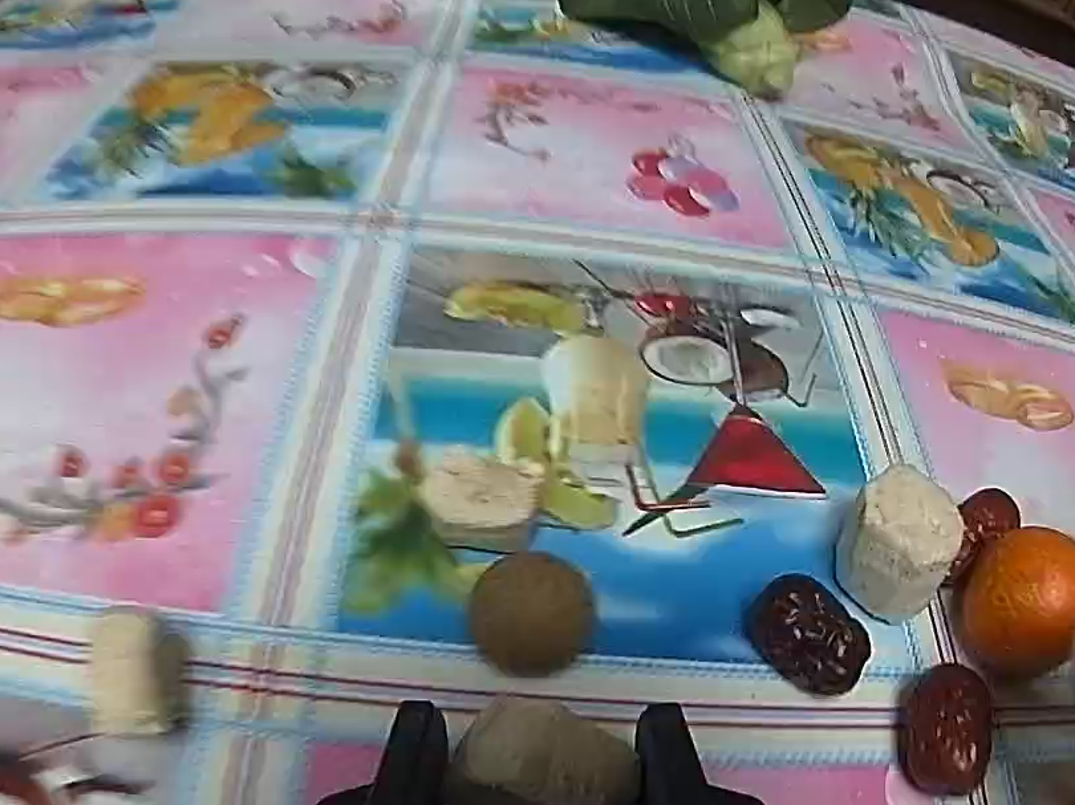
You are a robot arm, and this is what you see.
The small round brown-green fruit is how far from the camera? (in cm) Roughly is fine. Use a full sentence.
From the lens, the small round brown-green fruit is about 15 cm away.
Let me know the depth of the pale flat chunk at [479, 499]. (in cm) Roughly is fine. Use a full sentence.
Along the camera's viewing axis, the pale flat chunk at [479, 499] is 16 cm out.
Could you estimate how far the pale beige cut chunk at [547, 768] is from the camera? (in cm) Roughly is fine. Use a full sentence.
The pale beige cut chunk at [547, 768] lies at roughly 11 cm from the camera.
